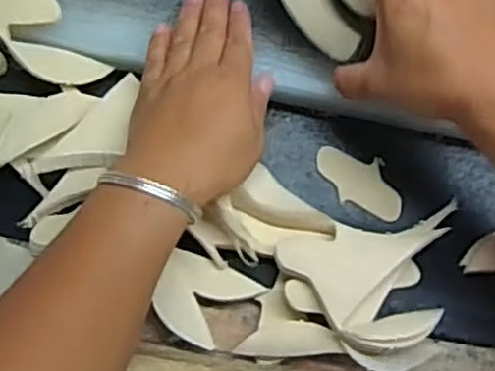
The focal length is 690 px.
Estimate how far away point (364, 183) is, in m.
0.51
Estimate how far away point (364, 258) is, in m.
0.45
